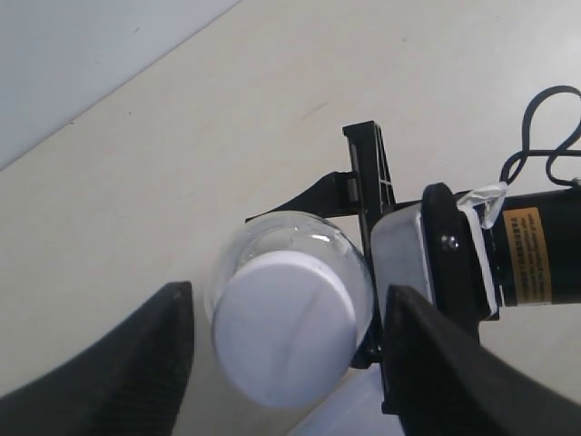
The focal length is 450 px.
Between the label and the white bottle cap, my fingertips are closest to the white bottle cap.
